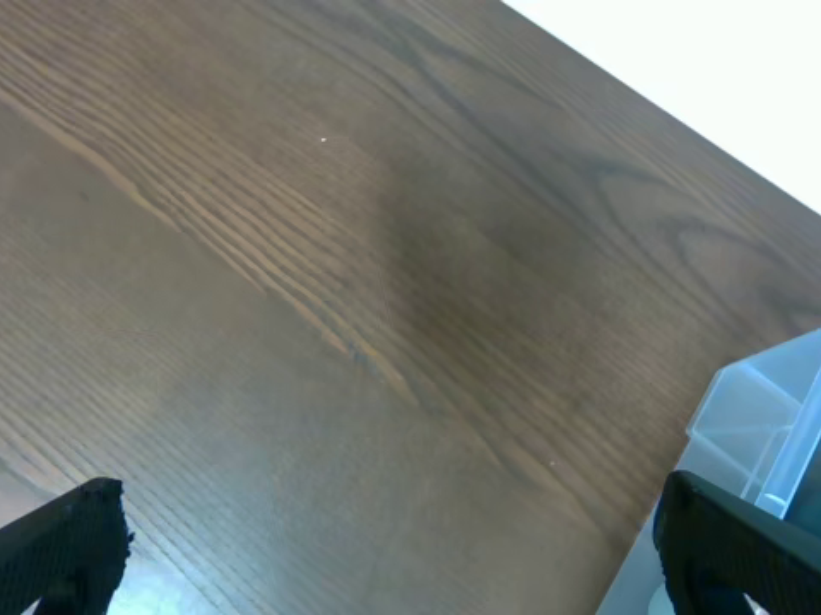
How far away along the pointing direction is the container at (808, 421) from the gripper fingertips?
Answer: 163 mm
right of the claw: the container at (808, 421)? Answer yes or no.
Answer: yes
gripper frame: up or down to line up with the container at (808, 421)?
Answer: down
